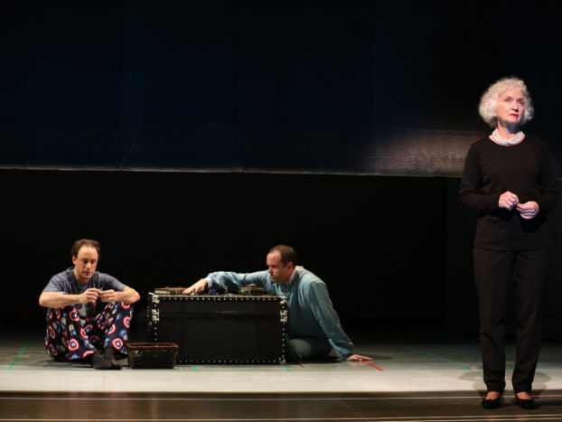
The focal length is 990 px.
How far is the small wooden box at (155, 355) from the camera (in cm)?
614.5
